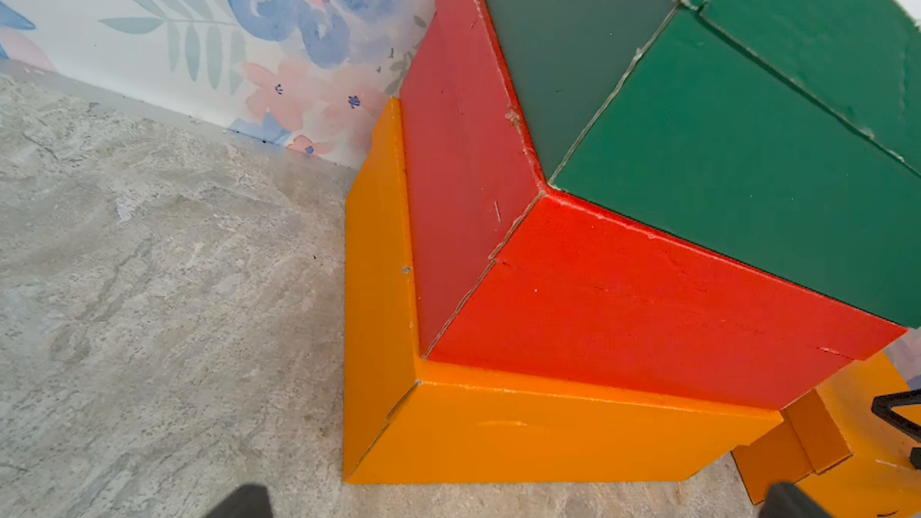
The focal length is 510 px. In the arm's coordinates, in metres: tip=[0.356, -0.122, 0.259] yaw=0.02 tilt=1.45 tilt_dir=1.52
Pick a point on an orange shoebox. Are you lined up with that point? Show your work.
Orange shoebox: at (436, 424)
Going straight down, the gripper lands: below the picture
Gap right in the picture: about 0.042 m
Gap up in the picture: about 0.125 m
Picture right, in the arm's axes = (cos(yaw), sin(yaw)) = (cos(0.02), sin(0.02)) = (1.000, 0.020)
Picture up, in the arm's axes = (-sin(yaw), cos(yaw)) = (-0.020, 1.000)
Move = gap right * picture right + gap up * picture up = 0.042 * (1.000, 0.020) + 0.125 * (-0.020, 1.000) = (0.040, 0.126) m
Target = tip + move = (0.356, -0.122) + (0.040, 0.126) = (0.396, 0.004) m
Length of the move = sqrt(0.040^2 + 0.126^2) = 0.132 m
Lined up (within 0.02 m)? 0.132 >= 0.02, so no
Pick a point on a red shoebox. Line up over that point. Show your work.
Red shoebox: at (558, 291)
Going straight down, the gripper lands: below the picture
Gap right in the picture: about 0.054 m
Gap up in the picture: about 0.134 m
Picture right, in the arm's axes = (cos(yaw), sin(yaw)) = (cos(0.02), sin(0.02)) = (1.000, 0.020)
Picture up, in the arm's axes = (-sin(yaw), cos(yaw)) = (-0.020, 1.000)
Move = gap right * picture right + gap up * picture up = 0.054 * (1.000, 0.020) + 0.134 * (-0.020, 1.000) = (0.051, 0.135) m
Target = tip + move = (0.356, -0.122) + (0.051, 0.135) = (0.407, 0.013) m
Length of the move = sqrt(0.051^2 + 0.135^2) = 0.144 m
Already lined up (within 0.02 m)? 0.144 >= 0.02, so no
